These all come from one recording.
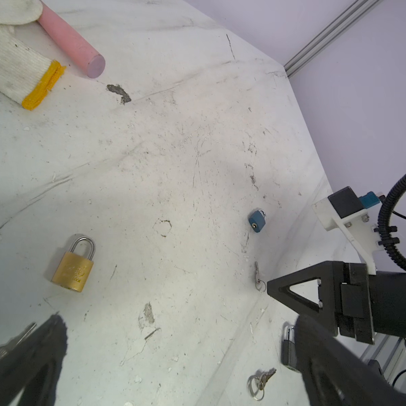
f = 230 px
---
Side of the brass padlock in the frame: left.
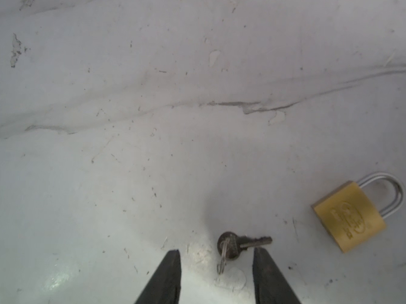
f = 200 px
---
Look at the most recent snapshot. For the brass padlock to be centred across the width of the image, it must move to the left.
